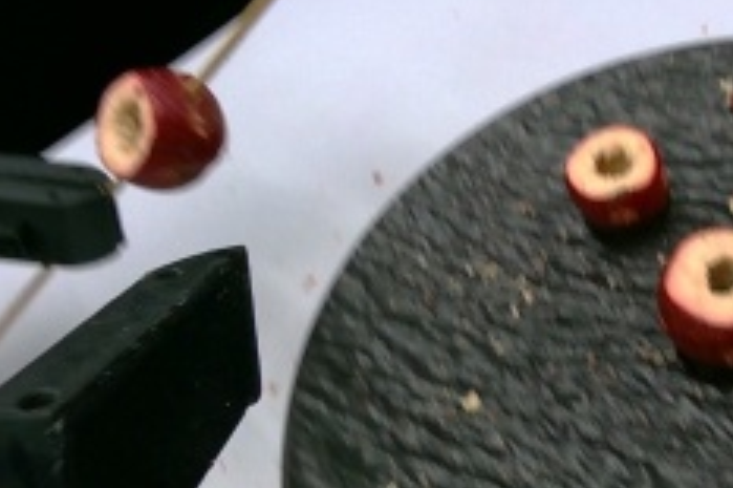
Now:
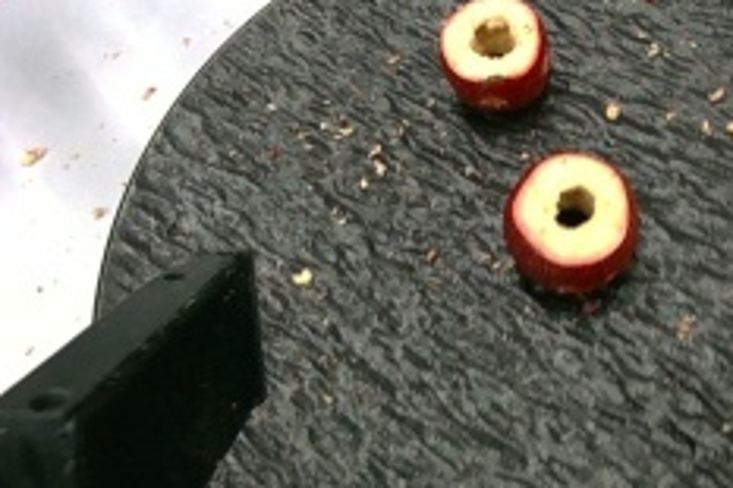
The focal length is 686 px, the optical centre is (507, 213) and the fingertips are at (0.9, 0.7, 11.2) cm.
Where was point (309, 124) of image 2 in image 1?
[458, 269]
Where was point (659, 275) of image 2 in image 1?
out of view
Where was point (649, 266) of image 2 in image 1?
out of view
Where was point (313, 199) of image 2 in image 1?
[470, 332]
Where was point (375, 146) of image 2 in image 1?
[520, 277]
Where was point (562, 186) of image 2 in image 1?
[708, 258]
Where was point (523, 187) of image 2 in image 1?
[670, 266]
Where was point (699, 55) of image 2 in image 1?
out of view
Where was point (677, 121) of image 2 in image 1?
out of view
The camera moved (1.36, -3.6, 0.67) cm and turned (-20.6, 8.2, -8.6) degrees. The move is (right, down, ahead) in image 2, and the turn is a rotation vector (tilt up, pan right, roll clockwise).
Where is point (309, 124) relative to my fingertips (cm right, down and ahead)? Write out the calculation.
In image 1: (458, 269)
Lens distortion: small
With the camera's turn undone = (458, 269) rotated by (20.6, -8.2, 8.6) degrees = (364, 0)
Parallax in y = 0 - 124 = -124 px
Pixels from centre = 0 - 213 = -213 px
Depth = (focal length · move down - pixels from centre · move ahead) / parallax = (686 · (-3.6) - (-213) · 0.67) / (-124) = (-2469.6 - (-142.71)) / (-124) = -2326.89 / (-124) = 18.8 cm
Right of the camera = (x - centre x) · depth / focal length = (309 - 507) · 18.8 / 686 = -5.4 cm
Down from the camera = (y - centre y) · depth / focal length = (124 - 213) · 18.8 / 686 = -2.4 cm
From the fingertips = (right, down, depth) - fingertips = (-5.4, -2.4, 18.8) - (0.9, 0.7, 11.2) = (-6.3, -3.1, 7.6) cm
Between the fingers? no
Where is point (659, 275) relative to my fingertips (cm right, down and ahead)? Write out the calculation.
In image 1: out of view, so can't triangulate
Estimated depth ≈ 16.0 cm
Right of the camera = (x - centre x) · depth / focal length = (659 - 507) · 16.0 / 686 = 3.5 cm
Down from the camera = (y - centre y) · depth / focal length = (275 - 213) · 16.0 / 686 = 1.4 cm
From the fingertips = (right, down, depth) - fingertips = (3.5, 1.4, 16.0) - (0.9, 0.7, 11.2) = (2.6, 0.7, 4.8) cm
Between the fingers? no
